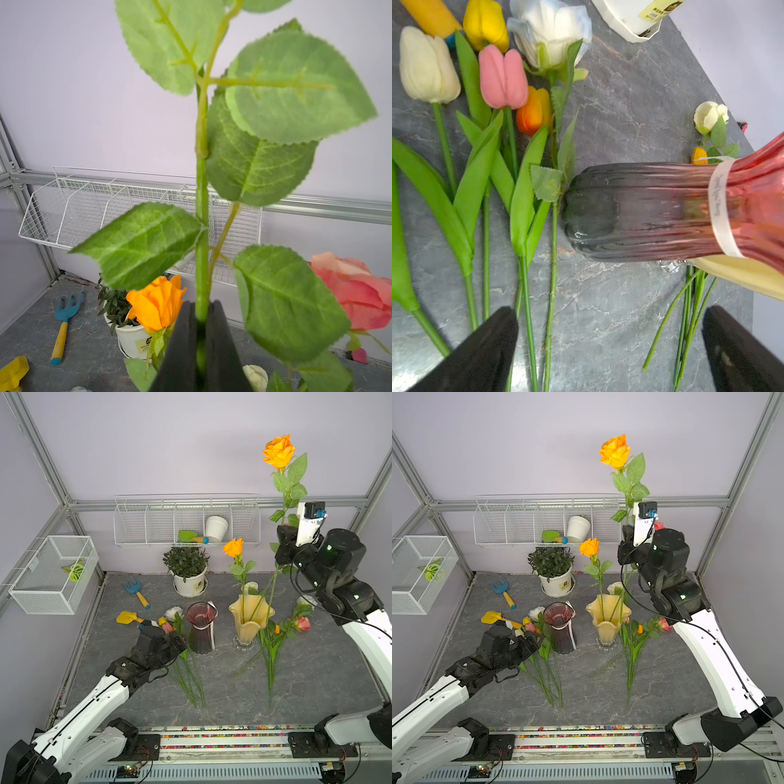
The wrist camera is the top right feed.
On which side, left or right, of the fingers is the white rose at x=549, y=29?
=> left
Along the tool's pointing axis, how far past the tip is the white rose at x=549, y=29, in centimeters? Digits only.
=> 16.9
